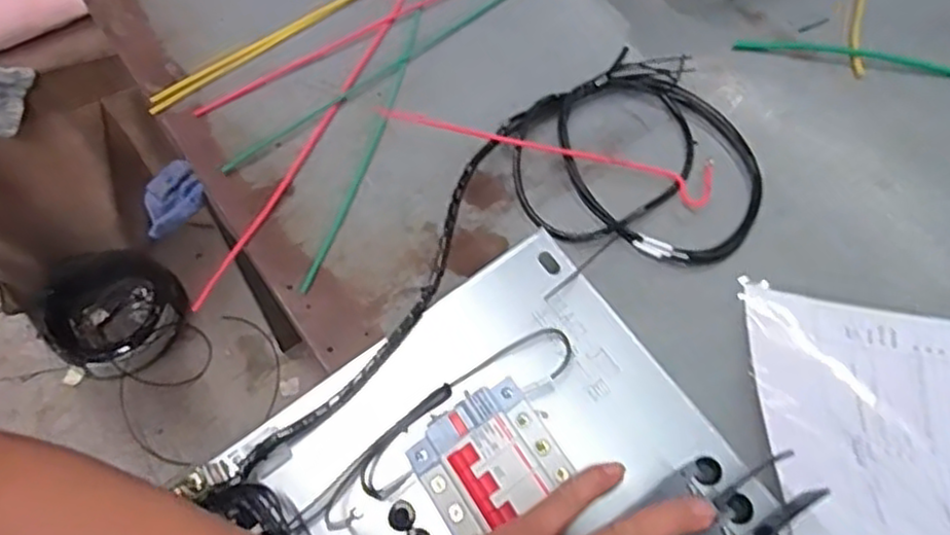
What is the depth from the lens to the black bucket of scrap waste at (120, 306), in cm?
114.0
